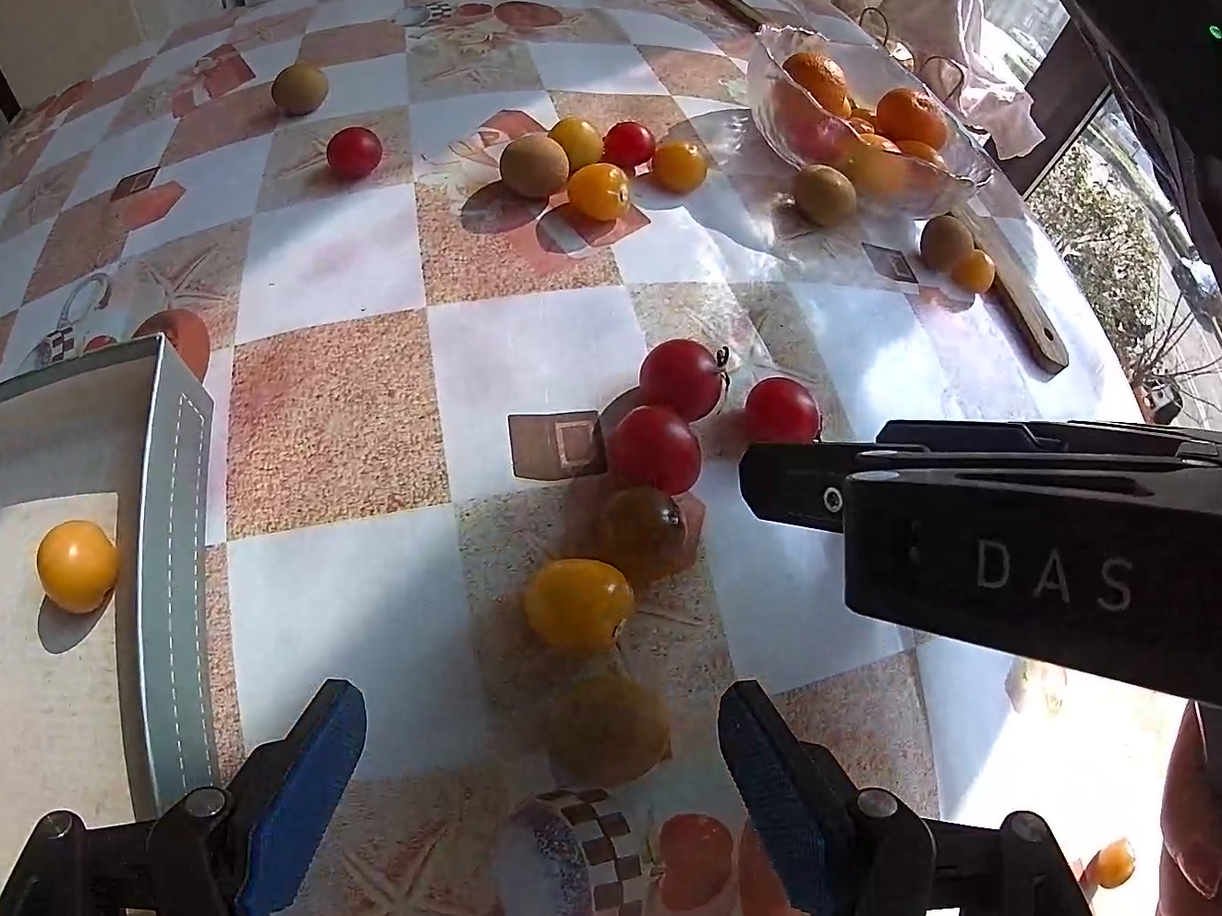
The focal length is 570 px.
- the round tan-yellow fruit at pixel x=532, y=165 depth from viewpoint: 16.6 centimeters
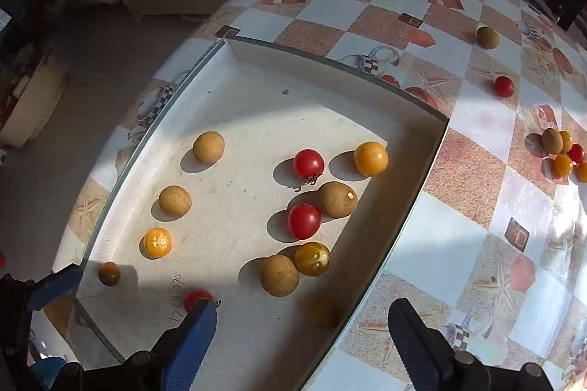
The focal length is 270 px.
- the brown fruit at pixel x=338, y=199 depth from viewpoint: 17.0 centimeters
